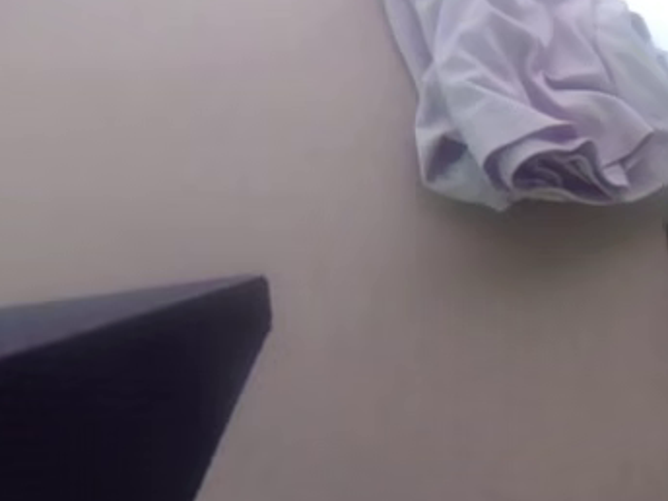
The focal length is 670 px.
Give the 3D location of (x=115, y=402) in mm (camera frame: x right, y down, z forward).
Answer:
(-25, 18, 72)

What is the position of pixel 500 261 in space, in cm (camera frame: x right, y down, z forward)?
(10.6, 0.8, 42.1)

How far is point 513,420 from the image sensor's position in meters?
0.372

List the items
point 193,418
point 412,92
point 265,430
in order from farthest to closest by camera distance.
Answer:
point 412,92
point 265,430
point 193,418

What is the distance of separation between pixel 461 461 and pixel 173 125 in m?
0.279

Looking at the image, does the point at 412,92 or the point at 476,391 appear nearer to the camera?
the point at 476,391

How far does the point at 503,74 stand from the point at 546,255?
123mm

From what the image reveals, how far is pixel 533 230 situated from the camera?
0.434 m

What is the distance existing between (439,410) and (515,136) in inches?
6.43

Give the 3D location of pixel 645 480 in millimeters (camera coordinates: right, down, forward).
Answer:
(178, 148, 358)

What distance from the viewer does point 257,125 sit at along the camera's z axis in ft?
1.472

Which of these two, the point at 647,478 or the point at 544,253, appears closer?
the point at 647,478

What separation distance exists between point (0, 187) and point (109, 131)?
86 mm

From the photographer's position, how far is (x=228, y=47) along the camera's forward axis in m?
0.478

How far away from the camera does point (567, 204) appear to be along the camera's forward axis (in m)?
0.446

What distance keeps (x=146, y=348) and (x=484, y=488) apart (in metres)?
0.317

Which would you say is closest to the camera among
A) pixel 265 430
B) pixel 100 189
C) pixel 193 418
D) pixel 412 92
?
pixel 193 418

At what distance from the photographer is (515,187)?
0.375m

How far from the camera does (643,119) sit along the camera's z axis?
41.2 centimetres

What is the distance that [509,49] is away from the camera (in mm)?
424

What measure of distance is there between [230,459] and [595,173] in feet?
0.908

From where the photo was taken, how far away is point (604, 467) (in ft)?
1.185
